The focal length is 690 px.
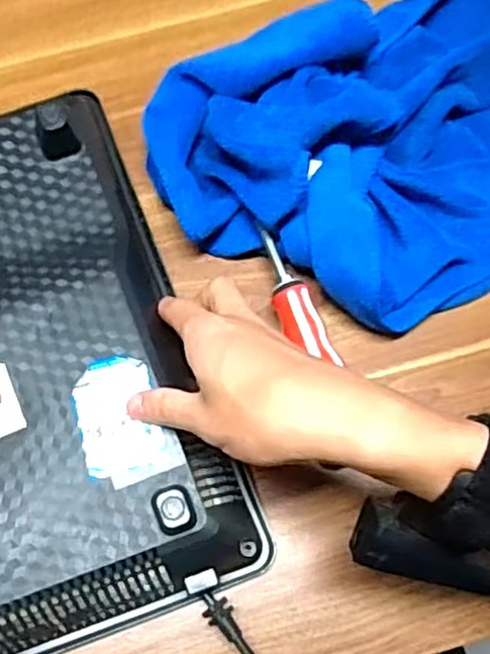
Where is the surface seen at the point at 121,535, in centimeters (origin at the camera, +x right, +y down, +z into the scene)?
(-6.7, 11.5, 35.8)

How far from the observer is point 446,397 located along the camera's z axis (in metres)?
0.455

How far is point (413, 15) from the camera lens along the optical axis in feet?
1.736

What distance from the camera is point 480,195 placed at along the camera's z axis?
0.490m

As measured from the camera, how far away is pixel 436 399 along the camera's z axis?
1.490ft

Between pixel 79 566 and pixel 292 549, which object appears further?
pixel 292 549

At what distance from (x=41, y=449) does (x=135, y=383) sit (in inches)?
2.52

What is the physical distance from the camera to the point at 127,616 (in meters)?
0.378

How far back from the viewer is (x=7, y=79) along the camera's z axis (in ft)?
1.716

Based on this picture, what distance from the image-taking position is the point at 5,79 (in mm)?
523

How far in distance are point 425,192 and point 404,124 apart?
0.051 m

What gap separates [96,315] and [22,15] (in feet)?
0.880

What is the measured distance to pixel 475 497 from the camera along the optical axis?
11.14 inches

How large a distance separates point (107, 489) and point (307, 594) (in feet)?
0.460

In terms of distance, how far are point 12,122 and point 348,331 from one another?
252 millimetres

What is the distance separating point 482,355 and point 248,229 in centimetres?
17.3

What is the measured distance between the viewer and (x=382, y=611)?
40.0cm

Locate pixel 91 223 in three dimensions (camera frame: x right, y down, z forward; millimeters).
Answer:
(-96, -59, 438)

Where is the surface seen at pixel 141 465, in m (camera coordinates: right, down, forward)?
(-0.057, 0.079, 0.371)
